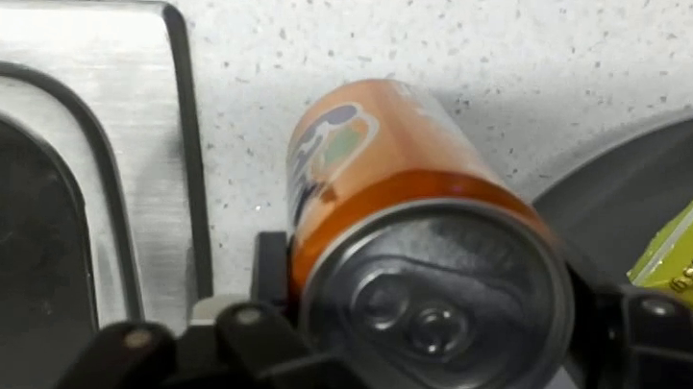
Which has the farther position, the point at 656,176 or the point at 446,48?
the point at 656,176

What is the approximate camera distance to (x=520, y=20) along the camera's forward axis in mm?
274

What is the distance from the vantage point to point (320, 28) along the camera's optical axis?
0.265 meters

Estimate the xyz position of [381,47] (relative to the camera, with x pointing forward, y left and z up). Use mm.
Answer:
(271, -13, 56)

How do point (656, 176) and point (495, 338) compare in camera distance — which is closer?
point (495, 338)

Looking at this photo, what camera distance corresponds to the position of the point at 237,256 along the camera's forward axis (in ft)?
0.952

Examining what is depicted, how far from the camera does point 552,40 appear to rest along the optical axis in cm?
27.8

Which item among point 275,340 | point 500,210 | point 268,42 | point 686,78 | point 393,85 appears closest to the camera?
point 275,340

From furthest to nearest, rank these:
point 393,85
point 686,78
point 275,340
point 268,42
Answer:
1. point 686,78
2. point 268,42
3. point 393,85
4. point 275,340

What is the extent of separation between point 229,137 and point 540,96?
4.87 inches

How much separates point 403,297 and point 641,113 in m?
0.188

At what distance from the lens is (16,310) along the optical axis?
1.377 feet

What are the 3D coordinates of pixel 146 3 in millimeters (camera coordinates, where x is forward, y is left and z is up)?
(253, 74, 71)

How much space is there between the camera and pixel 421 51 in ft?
0.895

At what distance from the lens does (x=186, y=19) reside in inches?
10.17

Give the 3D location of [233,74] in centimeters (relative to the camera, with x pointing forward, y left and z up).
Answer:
(26.7, 4.4, 4.6)

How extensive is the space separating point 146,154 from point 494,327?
168mm

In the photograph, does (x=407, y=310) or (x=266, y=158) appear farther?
(x=266, y=158)

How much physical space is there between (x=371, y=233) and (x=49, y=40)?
17.2cm

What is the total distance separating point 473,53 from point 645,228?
10.5 cm

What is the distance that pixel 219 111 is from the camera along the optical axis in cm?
27.0

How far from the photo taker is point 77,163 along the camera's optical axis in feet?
0.886
